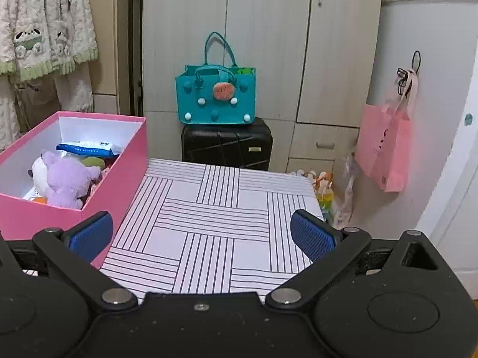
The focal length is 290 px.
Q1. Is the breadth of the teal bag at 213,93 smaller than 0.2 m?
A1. No.

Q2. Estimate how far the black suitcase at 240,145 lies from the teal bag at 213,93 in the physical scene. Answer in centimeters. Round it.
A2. The distance is about 22 cm.

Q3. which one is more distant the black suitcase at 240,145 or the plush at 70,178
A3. The black suitcase is farther.

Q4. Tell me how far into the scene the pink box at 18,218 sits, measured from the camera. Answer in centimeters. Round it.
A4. That's 31 cm.

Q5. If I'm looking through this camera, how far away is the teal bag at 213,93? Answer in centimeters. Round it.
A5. The depth is 105 cm.

